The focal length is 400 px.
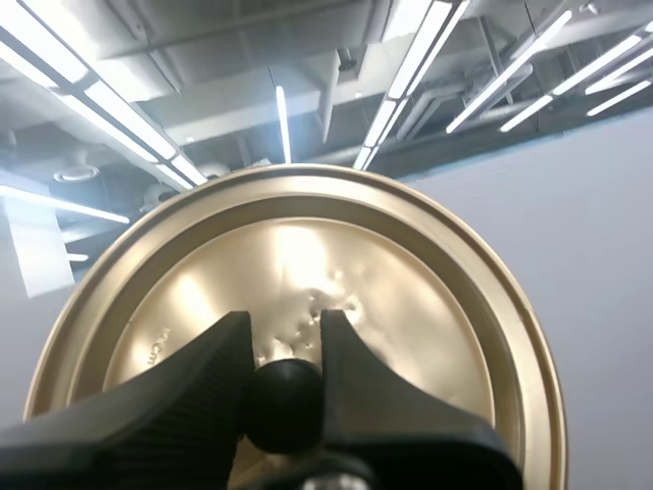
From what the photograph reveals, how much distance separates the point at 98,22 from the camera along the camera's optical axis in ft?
5.819

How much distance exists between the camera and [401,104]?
134.45 inches

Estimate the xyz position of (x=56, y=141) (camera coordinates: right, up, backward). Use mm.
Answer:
(-2164, 800, -3065)

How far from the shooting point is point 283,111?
10.350ft

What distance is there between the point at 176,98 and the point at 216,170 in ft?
3.761

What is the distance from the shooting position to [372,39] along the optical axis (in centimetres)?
250.0

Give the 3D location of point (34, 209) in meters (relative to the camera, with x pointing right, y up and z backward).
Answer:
(-2.847, 0.324, -3.731)

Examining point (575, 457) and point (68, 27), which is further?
point (68, 27)

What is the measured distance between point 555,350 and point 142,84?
8.424ft

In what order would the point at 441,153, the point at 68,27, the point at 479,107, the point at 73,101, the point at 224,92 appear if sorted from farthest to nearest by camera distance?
the point at 441,153
the point at 479,107
the point at 224,92
the point at 73,101
the point at 68,27

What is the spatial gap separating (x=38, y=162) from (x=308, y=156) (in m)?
2.586

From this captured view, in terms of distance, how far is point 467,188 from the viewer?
0.469 metres

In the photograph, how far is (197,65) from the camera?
2.276 meters

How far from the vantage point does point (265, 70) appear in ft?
10.412

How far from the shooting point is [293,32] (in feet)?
7.120

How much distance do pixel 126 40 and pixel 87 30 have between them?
0.166 meters

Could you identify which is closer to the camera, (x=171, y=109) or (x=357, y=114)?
(x=171, y=109)
